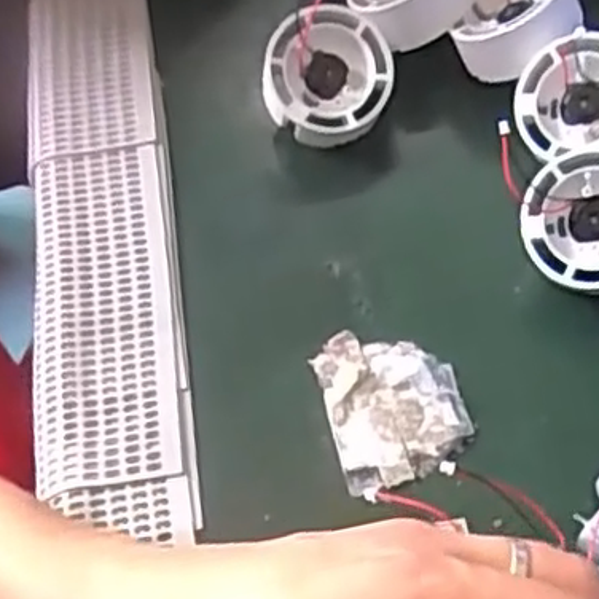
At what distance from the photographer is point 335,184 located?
1.482ft

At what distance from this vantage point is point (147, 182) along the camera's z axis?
463 mm

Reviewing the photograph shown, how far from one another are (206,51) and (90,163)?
108 mm

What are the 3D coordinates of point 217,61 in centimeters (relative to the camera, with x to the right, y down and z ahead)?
(-4.1, -12.1, 53.0)

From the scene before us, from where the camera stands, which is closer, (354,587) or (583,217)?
(354,587)

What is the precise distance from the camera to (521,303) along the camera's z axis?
407mm

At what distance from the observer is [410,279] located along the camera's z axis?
0.421 meters

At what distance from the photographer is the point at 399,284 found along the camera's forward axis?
16.54 inches

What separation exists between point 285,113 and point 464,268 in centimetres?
10.2

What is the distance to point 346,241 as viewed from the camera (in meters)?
0.432

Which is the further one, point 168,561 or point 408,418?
point 408,418

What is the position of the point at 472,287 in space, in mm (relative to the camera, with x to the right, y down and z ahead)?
(72, -5, 414)

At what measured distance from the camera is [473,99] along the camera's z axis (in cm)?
45.4

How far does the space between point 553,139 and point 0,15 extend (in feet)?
1.207

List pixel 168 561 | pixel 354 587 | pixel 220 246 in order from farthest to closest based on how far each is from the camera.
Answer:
pixel 220 246, pixel 168 561, pixel 354 587

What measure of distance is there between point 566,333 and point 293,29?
0.172 metres

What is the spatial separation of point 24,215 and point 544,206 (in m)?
1.110

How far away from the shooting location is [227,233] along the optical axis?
17.72 inches

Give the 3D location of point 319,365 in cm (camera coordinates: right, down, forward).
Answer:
(0.8, 2.7, 40.2)

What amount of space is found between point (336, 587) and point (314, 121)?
10.05 inches

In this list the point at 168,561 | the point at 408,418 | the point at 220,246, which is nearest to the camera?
the point at 168,561

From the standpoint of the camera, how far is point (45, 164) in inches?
18.36
